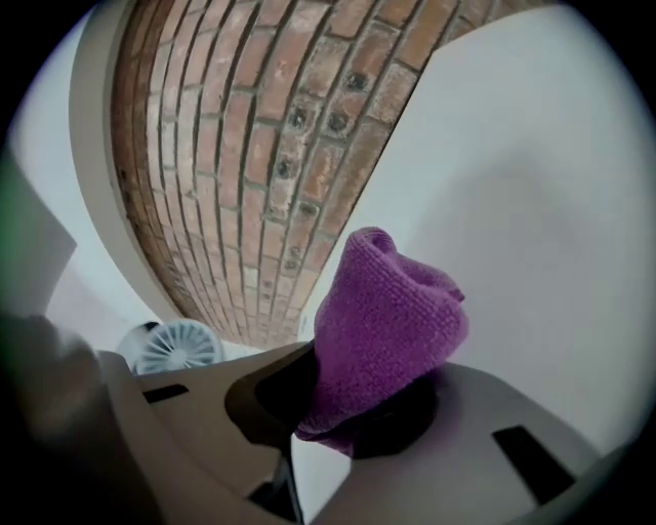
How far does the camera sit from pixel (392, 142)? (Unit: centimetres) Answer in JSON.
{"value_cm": 20.5}

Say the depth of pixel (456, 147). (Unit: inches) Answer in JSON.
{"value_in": 4.1}

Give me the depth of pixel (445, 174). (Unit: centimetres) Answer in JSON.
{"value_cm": 11.9}

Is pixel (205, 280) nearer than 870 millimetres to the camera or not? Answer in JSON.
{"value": true}

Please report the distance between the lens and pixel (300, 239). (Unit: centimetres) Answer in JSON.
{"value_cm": 36.2}

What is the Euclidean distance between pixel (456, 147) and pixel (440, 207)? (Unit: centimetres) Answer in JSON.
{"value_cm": 6.8}

